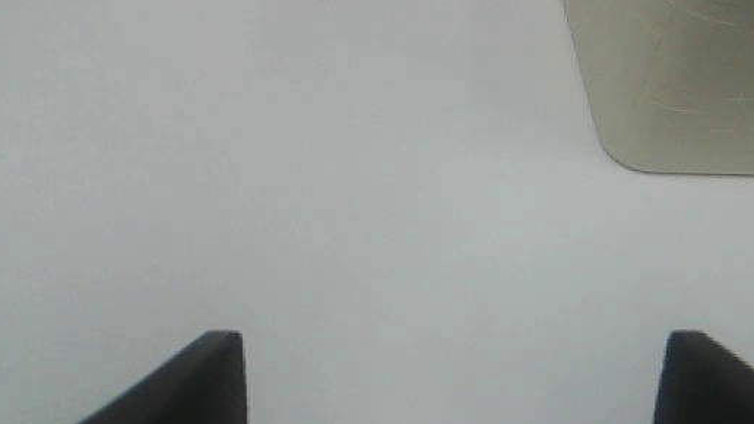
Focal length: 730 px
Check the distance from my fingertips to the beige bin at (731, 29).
32 centimetres
